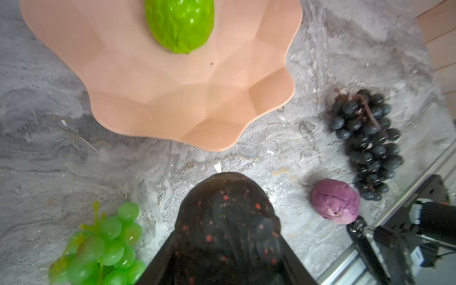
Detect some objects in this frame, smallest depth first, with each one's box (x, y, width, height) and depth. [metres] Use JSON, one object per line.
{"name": "green fruit", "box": [68, 258, 30, 25], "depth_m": 0.124}
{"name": "green fruit", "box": [76, 236, 30, 28], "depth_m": 0.127}
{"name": "green grape bunch", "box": [48, 201, 98, 84], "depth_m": 0.129}
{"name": "green fruit", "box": [100, 240, 24, 26], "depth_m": 0.138}
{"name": "green fruit", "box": [99, 216, 23, 24], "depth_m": 0.140}
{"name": "green fruit", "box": [118, 223, 24, 23], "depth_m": 0.149}
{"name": "green fruit", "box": [114, 246, 22, 23], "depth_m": 0.151}
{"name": "green fruit", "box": [126, 260, 20, 24], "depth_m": 0.152}
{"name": "green fruit", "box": [118, 202, 21, 20], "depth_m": 0.154}
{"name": "green fruit", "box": [145, 0, 69, 54], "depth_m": 0.161}
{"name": "pink scalloped bowl", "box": [21, 0, 281, 151], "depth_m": 0.205}
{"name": "purple ball", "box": [311, 179, 49, 45], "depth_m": 0.218}
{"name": "black grape bunch", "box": [330, 89, 74, 112], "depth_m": 0.233}

